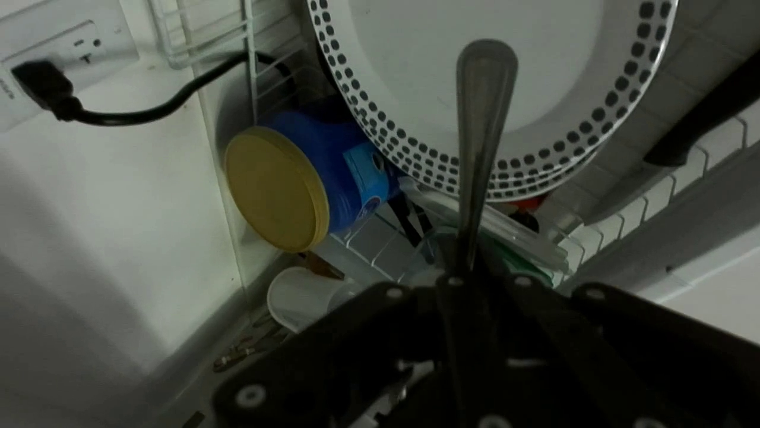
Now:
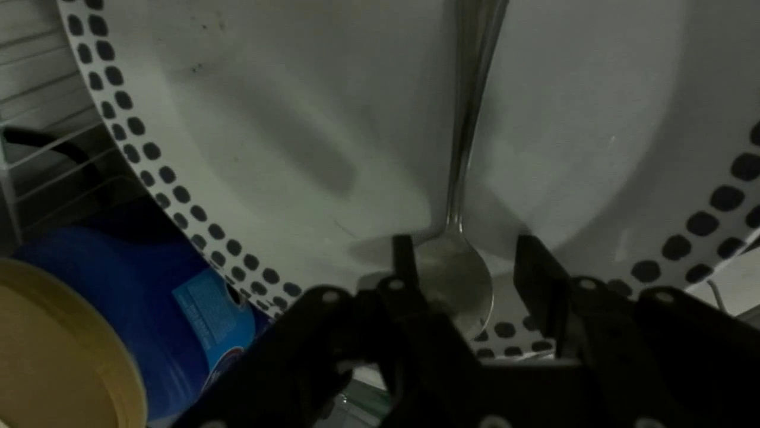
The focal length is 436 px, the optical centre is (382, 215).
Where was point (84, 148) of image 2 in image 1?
[289, 66]
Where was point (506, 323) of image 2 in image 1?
[534, 157]
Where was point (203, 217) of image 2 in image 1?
[366, 98]
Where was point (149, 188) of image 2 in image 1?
[339, 81]
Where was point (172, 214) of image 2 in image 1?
[350, 96]
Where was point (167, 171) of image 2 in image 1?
[348, 70]
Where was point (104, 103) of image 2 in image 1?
[321, 31]
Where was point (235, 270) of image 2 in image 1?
[382, 130]
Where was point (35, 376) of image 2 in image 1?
[272, 194]
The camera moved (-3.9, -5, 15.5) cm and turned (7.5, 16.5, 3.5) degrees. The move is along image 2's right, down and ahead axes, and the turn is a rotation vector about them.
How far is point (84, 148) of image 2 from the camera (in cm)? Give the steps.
Same point in image 1: (289, 66)
Lens distortion: small
Corrected for the turn = (289, 66) rotated by (-7.5, -16.5, -3.5) degrees = (143, 125)
Shift in x = 143 - 84 = 59 px
Pixels from centre = 143 - 382 = -239 px
Depth = (focal length × move right - pixels from centre × move ahead) / shift = (436 × (-3.9) - (-239) × 15.5) / 59 = (-1700.4 - (-3704.5)) / 59 = 2004.1 / 59 = 34.0 cm
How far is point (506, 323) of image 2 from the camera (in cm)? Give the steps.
Same point in image 1: (534, 157)
Lens distortion: small
Corrected for the turn = (534, 157) rotated by (-7.5, -16.5, -3.5) degrees = (400, 211)
Shift in y = 211 - 323 = -112 px
Pixels from centre = 211 - 215 = -4 px
Depth = (focal length × move down - pixels from centre × move ahead) / shift = (436 × (-5) - (-4) × 15.5) / (-112) = (-2180 - (-62)) / (-112) = -2118 / (-112) = 18.9 cm
